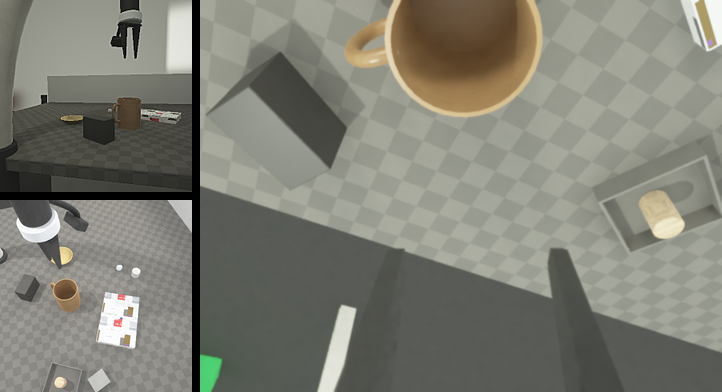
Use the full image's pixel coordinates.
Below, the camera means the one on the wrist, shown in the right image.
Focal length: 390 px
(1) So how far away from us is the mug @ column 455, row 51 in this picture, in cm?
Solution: 31.6 cm.
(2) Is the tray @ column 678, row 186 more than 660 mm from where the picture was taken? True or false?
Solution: False.
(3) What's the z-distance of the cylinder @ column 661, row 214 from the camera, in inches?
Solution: 15.3 in.
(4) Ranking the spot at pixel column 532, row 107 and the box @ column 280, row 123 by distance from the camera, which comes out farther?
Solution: The spot at pixel column 532, row 107.
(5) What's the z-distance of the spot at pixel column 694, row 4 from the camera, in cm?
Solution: 27.8 cm.
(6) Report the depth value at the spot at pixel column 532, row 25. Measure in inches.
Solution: 8.8 in.
